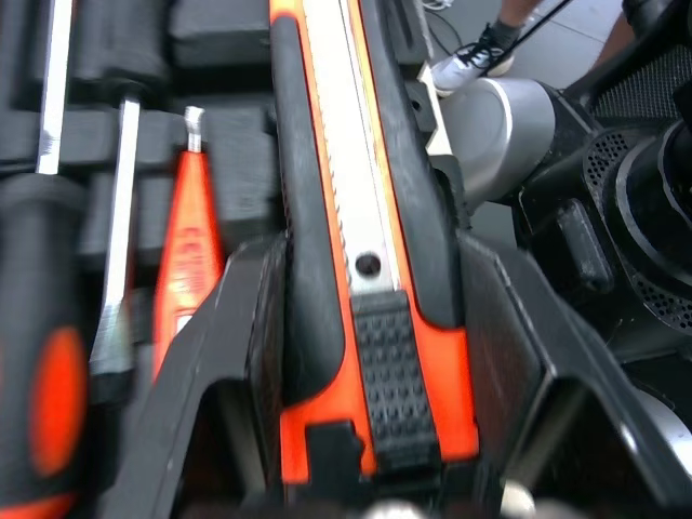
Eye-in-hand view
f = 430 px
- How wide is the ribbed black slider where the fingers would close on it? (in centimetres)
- Roughly 1.1 cm.
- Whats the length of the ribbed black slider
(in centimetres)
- It's 3.4 cm long.
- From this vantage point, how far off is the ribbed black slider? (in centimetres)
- Looks like 8.2 cm.
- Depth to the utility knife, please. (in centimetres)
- 9.8 cm, roughly.
